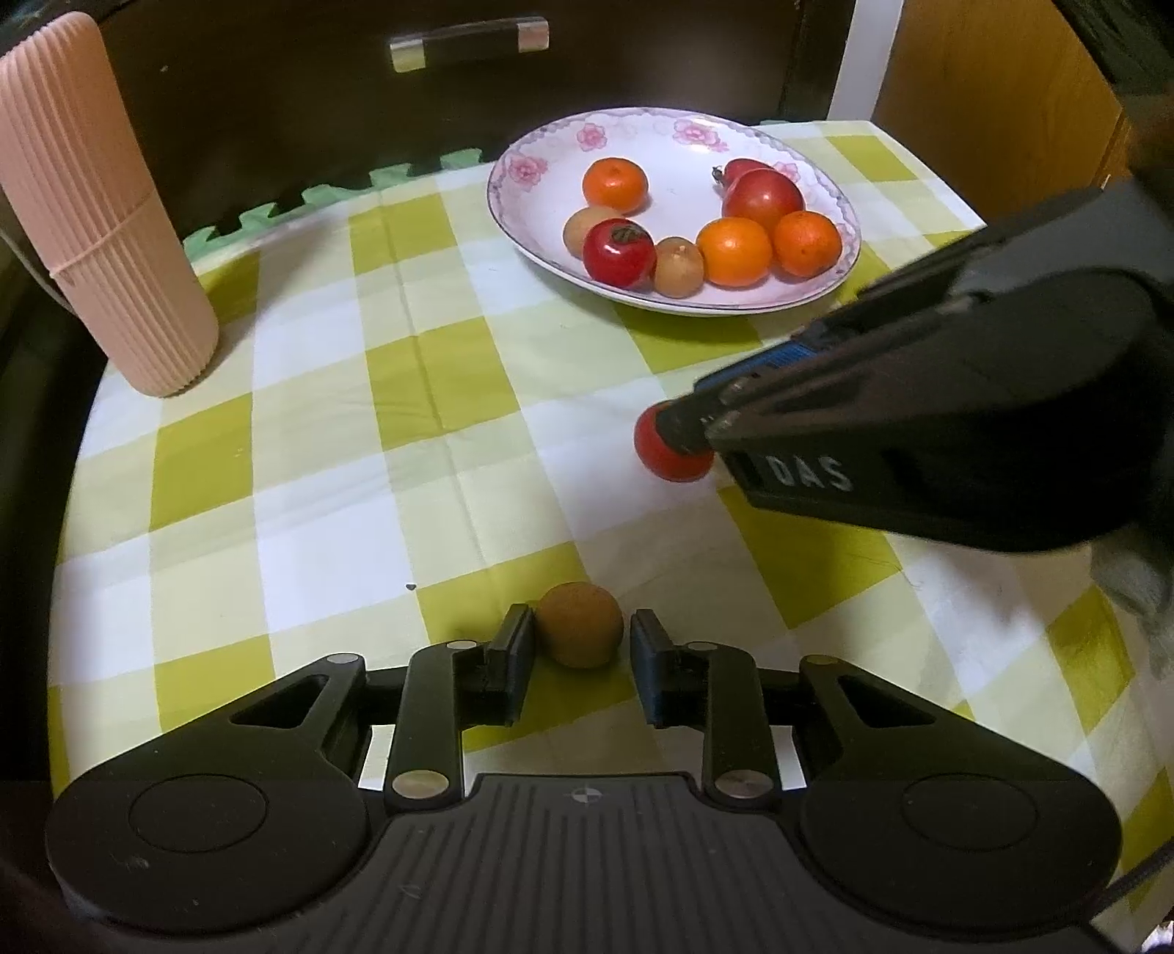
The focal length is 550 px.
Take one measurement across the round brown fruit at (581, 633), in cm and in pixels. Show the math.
Real span ≈ 2.6 cm
Opposite edges: (573, 582), (588, 670)
Span in pixels = √((588 - 573)² + (670 - 582)²) = 89 px
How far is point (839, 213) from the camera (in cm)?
23.3
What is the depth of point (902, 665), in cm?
16.6
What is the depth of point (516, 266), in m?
0.247
